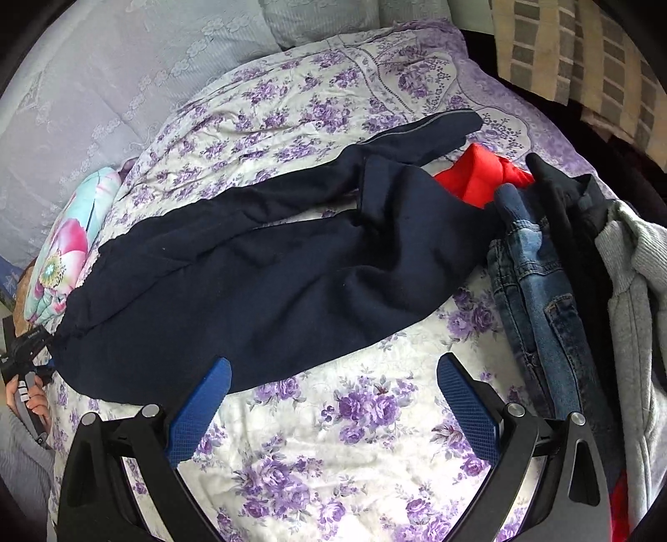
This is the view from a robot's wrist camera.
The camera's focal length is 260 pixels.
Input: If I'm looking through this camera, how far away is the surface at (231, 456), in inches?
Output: About 6.4 in from the camera.
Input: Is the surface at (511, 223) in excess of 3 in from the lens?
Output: Yep
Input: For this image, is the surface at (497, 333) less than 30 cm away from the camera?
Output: Yep
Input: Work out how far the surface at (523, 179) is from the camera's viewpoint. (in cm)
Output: The camera is 20.7 cm from the surface at (523, 179).
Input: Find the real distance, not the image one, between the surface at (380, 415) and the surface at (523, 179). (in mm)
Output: About 272 mm.
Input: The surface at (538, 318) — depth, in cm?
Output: 12.8 cm, roughly.
